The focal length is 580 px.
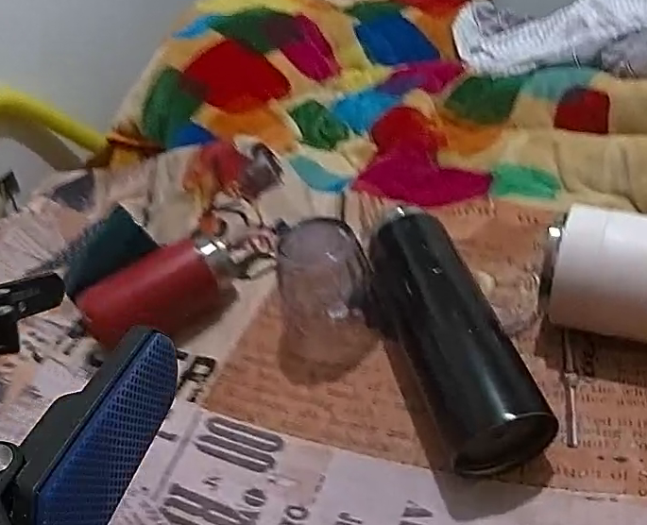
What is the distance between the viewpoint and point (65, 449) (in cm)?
8.9

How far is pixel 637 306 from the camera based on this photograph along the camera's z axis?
322mm

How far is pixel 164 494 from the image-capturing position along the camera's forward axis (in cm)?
35.0

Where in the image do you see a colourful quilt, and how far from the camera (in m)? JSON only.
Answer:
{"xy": [434, 106], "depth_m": 0.851}

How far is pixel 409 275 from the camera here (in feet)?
1.25

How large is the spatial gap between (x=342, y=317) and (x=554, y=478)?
6.76 inches

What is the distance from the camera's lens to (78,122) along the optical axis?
1.57m

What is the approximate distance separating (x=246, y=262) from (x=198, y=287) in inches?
3.00

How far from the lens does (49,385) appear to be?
0.44 m

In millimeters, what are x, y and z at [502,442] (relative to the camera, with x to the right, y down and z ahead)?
(93, 100, 297)

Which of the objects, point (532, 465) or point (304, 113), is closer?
point (532, 465)

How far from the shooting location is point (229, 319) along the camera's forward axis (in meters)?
0.46

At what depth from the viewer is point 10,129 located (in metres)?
1.41

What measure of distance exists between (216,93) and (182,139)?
9.0 cm

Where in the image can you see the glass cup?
(326,295)

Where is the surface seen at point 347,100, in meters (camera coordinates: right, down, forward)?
(0.037, -0.269, 0.949)

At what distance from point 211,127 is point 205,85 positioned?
0.09 meters

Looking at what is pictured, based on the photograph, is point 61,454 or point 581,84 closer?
point 61,454

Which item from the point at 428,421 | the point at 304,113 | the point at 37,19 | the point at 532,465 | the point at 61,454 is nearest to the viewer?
the point at 61,454

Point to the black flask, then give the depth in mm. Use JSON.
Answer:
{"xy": [458, 332], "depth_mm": 331}
